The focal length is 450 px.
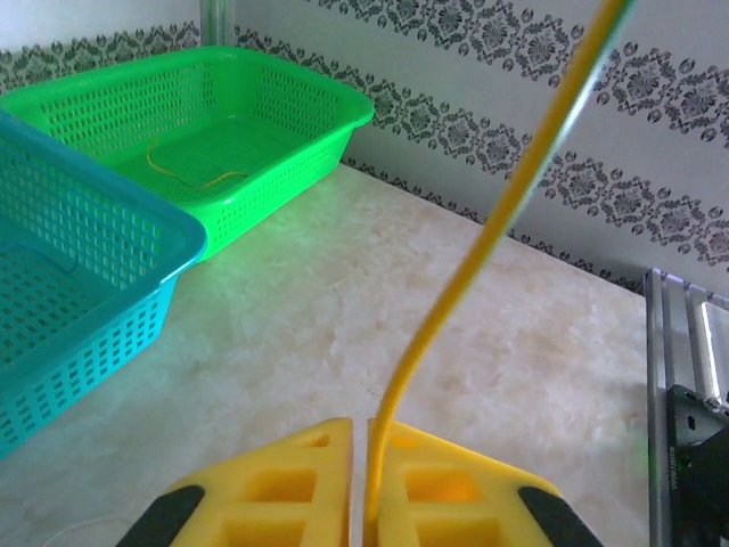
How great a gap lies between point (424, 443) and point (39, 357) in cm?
22.4

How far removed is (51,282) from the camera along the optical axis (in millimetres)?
384

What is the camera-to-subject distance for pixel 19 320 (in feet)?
1.150

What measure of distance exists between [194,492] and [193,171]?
0.544 meters

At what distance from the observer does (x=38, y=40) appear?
1.650 feet

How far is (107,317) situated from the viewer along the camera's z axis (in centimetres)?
24.8

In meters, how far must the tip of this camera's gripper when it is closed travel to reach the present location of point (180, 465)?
0.255

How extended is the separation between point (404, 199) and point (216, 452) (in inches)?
16.05

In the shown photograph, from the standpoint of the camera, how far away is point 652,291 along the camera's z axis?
563mm

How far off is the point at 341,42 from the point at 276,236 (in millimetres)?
329

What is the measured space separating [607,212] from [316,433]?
2.021 feet

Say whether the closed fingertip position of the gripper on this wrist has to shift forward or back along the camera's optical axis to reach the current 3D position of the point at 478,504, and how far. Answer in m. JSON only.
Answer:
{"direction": "back", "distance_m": 0.033}

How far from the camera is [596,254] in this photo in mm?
622

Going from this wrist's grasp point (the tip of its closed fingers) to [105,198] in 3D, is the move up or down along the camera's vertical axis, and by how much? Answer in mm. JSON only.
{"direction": "up", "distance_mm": 95}

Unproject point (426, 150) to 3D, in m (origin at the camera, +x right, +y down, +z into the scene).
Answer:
(0.103, -0.187, 0.663)

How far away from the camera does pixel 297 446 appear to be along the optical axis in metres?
0.078

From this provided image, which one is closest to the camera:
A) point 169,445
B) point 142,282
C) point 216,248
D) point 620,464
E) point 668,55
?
point 142,282

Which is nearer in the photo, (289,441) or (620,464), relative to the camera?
(289,441)

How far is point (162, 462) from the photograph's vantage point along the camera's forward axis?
299 mm

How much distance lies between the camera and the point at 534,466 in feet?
1.144

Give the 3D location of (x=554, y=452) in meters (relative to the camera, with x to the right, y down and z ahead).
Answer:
(0.160, 0.143, 0.362)

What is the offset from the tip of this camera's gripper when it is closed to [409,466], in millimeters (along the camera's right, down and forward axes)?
(8, -4, -22)

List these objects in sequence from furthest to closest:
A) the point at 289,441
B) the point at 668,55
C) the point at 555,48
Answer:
the point at 555,48
the point at 668,55
the point at 289,441

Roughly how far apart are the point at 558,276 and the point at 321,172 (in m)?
0.322

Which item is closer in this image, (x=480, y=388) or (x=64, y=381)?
(x=64, y=381)

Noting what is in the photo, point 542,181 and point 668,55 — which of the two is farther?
point 542,181

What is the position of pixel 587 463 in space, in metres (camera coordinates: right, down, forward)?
(0.187, 0.151, 0.360)
